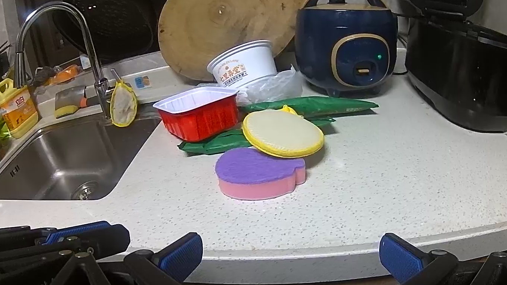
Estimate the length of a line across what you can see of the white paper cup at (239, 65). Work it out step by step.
True size ~ 12.3 cm
Edge pixels: (213, 75), (272, 54)
Size in pixels = sqrt((272 - 213)**2 + (75 - 54)**2) = 63 px
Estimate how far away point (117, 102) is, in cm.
61.9
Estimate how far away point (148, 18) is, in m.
0.591
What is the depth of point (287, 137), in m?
0.356
